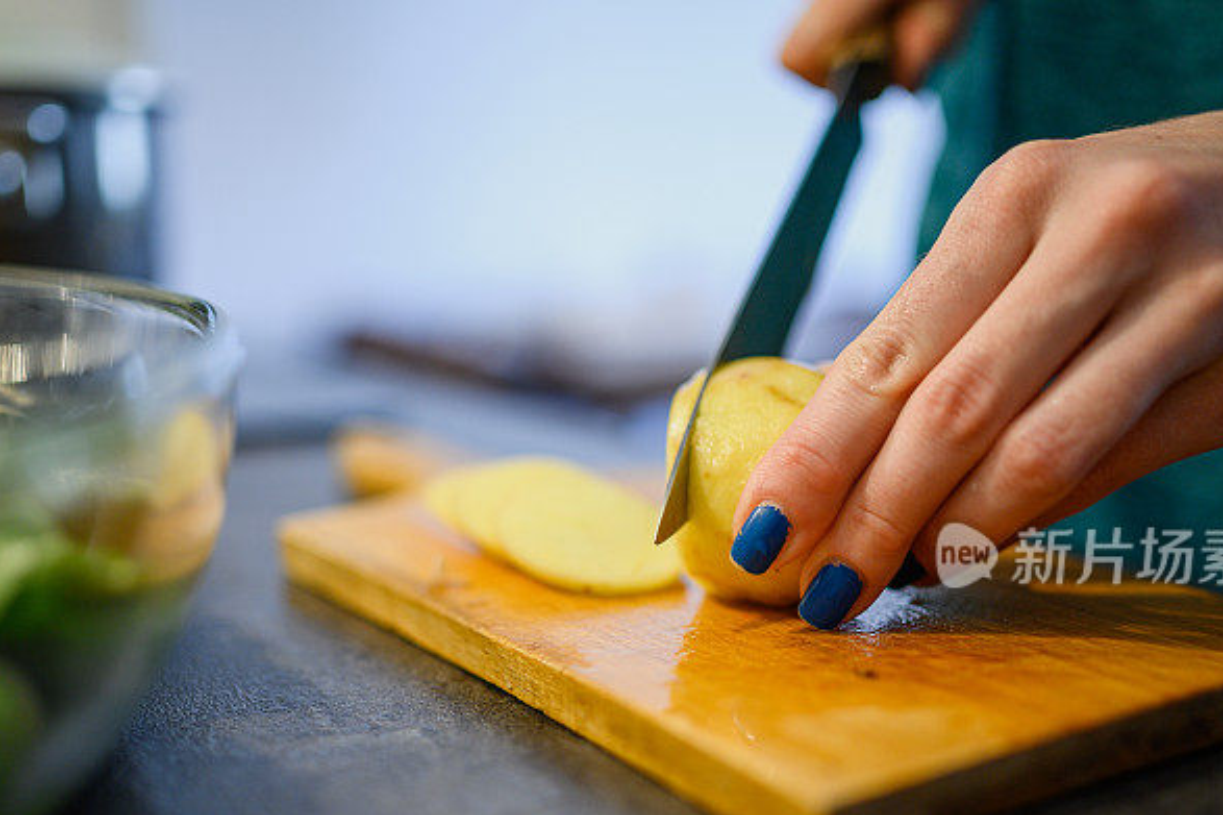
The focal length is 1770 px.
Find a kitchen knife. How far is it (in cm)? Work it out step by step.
Position in the image: (788, 247)
Endpoints: (659, 538), (884, 34)
Size in pixels = sqrt((884 - 659)**2 + (538 - 34)**2) = 552 px
Real size ~ 15.0 cm
Depth = focal length * real size / size in pixels = 1770 * 15.0 / 552 = 48.1 cm
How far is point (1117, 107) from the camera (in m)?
0.56
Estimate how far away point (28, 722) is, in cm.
31.6
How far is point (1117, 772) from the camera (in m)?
0.38
